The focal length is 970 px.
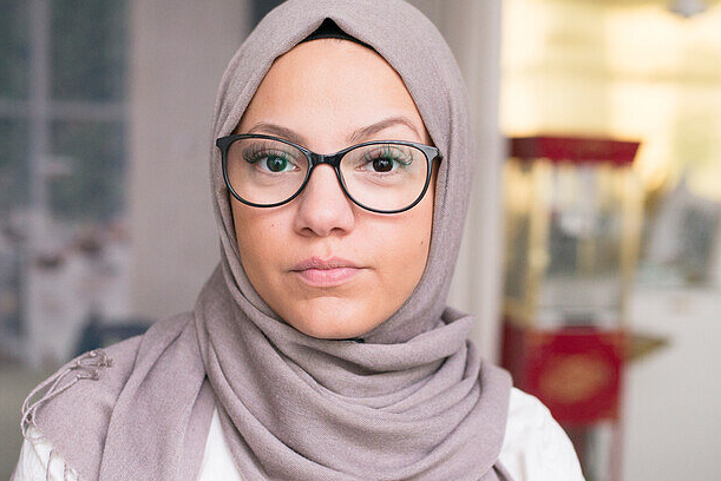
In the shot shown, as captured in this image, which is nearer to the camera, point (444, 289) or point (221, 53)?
point (444, 289)

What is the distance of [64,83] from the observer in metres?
4.02

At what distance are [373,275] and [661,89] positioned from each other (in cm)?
354

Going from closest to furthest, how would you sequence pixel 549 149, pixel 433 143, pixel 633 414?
pixel 433 143
pixel 549 149
pixel 633 414

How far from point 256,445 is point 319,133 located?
33cm

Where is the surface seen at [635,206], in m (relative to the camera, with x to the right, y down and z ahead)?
(0.94, -0.11, 3.33)

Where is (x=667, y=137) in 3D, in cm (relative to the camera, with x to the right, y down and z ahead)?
(131, -44, 420)

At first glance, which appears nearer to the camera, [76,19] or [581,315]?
[581,315]

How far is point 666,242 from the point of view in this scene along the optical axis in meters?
4.08

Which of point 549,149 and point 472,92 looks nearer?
point 472,92

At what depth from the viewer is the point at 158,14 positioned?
407 centimetres

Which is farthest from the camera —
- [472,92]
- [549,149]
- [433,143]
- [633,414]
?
[633,414]

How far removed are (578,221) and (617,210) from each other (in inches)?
5.7

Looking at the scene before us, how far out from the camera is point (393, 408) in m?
1.06

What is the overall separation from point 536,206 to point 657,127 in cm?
131

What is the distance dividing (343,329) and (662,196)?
11.4 ft

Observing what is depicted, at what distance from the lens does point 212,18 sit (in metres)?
4.10

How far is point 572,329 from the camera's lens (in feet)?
10.5

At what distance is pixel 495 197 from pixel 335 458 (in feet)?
4.60

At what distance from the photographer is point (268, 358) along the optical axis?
1022mm

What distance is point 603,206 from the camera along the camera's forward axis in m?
3.24

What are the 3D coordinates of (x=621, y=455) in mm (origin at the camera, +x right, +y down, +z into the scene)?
(996, 823, 3667)

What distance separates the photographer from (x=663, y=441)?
12.4 feet
